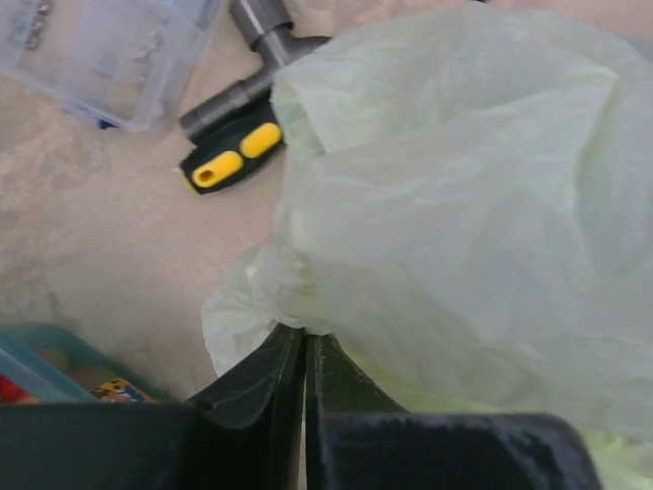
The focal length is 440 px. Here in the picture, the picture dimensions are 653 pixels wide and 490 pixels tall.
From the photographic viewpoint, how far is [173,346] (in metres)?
0.282

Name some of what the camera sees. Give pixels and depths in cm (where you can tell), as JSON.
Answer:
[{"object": "bag", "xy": [504, 204], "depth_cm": 16.6}, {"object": "clear parts box", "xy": [65, 41]}]

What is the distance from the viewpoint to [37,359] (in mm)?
205

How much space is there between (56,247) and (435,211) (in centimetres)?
25.0

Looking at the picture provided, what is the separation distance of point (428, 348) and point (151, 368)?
20.1cm

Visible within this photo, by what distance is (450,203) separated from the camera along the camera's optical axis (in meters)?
0.160

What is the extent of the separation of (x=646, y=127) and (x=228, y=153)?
203 millimetres

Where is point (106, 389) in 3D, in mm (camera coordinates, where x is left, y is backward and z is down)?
(123, -245, 81)

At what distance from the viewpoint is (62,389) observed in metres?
0.200

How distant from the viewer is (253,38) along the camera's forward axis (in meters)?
0.239

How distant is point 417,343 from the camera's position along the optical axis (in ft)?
0.517

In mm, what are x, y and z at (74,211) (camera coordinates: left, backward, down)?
(162, -282, -21)

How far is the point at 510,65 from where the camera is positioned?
0.178 metres

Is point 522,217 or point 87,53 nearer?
point 522,217

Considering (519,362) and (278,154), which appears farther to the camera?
(278,154)

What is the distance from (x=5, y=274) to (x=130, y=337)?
9.6 cm

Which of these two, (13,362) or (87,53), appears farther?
(87,53)

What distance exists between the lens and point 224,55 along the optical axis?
261 millimetres
